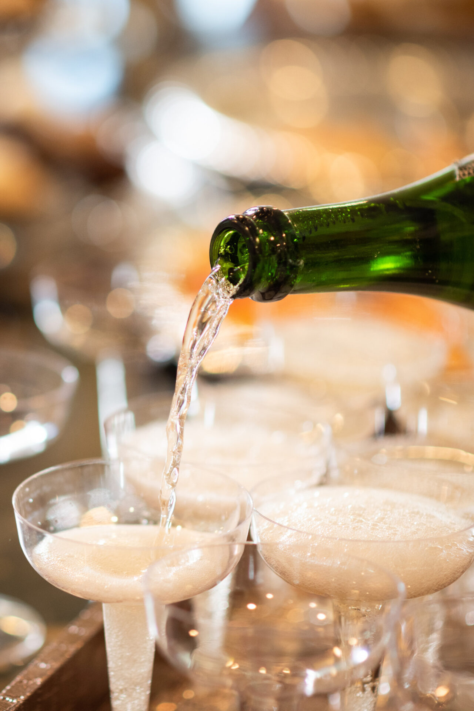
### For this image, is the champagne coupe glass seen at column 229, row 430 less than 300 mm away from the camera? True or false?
false

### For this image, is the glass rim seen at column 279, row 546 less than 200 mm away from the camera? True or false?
false

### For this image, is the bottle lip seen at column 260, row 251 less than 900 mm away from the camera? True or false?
true

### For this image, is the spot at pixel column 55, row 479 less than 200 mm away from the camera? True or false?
false

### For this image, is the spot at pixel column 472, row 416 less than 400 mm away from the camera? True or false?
false

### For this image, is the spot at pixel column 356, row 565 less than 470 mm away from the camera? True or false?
true

